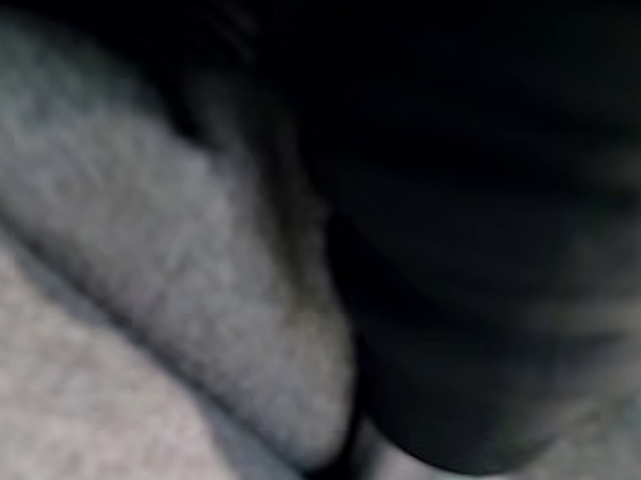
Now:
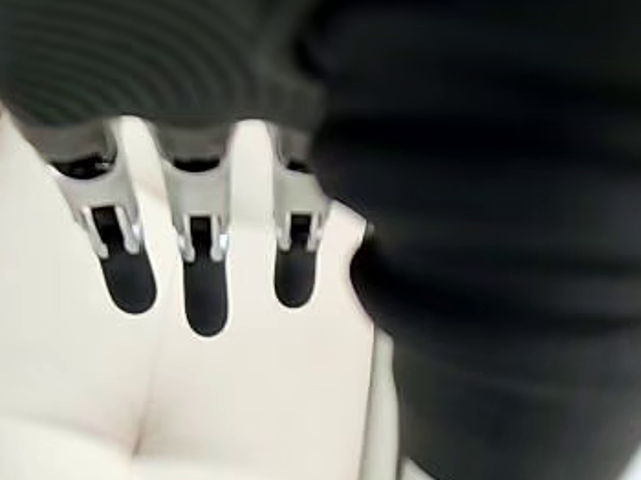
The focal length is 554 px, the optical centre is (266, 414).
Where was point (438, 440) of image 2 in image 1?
on the gripper
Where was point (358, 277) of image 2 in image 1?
on the gripper
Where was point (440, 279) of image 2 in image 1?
on the gripper
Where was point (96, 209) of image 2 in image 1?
moved
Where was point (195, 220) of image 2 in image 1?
moved
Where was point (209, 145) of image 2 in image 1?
moved
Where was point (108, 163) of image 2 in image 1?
moved
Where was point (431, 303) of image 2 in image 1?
on the gripper
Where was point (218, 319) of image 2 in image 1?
moved
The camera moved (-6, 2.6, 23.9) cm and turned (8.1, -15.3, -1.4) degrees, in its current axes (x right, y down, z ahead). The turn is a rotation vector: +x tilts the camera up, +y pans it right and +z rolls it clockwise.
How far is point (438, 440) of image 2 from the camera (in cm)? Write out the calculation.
Same point in image 1: it moves with the camera, so can't triangulate
Depth ≈ 7.0 cm
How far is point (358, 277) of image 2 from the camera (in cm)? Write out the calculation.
Same point in image 1: it moves with the camera, so can't triangulate
Depth ≈ 6.9 cm
